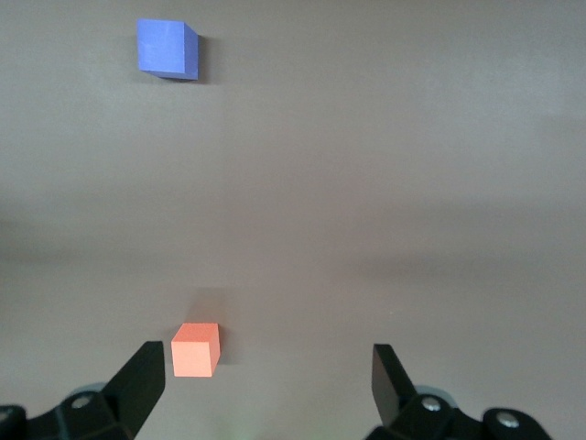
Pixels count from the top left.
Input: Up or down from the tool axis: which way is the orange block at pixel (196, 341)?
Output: down
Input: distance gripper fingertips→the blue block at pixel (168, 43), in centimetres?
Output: ~42.6 cm
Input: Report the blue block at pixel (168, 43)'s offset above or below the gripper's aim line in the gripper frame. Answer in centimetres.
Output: up 25.0 cm
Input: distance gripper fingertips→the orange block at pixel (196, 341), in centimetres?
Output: ~43.4 cm
